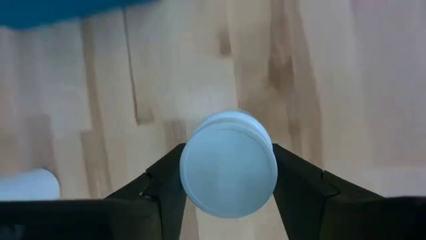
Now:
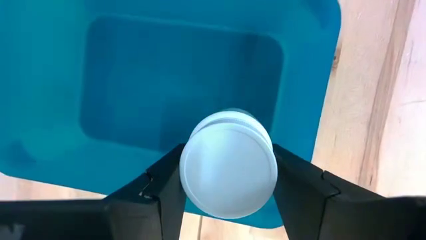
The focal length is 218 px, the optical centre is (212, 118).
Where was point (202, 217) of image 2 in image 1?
[131, 65]
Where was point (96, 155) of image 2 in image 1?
[14, 19]
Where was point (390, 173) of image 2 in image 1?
out of view
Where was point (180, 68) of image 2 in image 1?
out of view
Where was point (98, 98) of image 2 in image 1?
out of view
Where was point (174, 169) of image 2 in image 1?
on the gripper
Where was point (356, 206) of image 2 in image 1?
on the gripper
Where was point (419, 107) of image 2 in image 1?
out of view
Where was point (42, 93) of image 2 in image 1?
out of view
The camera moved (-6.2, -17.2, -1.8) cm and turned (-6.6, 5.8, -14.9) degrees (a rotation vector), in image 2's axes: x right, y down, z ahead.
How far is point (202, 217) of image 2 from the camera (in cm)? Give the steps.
In image 1: (131, 65)
Lens distortion: small
Corrected for the turn = (131, 65) rotated by (6.6, -5.8, 14.9) degrees = (122, 11)
Shift in y = 11 - 217 = -206 px
Pixels from centre = 11 - 118 = -107 px
Depth = (focal length × move down - pixels from centre × move ahead) / shift = (218 × (-17.2) - (-107) × (-1.8)) / (-206) = (-3749.6 - 192.6) / (-206) = -3942.2 / (-206) = 19.1 cm
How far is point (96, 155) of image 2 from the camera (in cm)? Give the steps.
In image 1: (14, 19)
Lens distortion: small
Corrected for the turn = (14, 19) rotated by (6.6, -5.8, 14.9) degrees = (-6, -87)
Shift in y = -87 - 155 = -242 px
Pixels from centre = -87 - 118 = -205 px
Depth = (focal length × move down - pixels from centre × move ahead) / shift = (218 × (-17.2) - (-205) × (-1.8)) / (-242) = (-3749.6 - 369) / (-242) = -4118.6 / (-242) = 17.0 cm
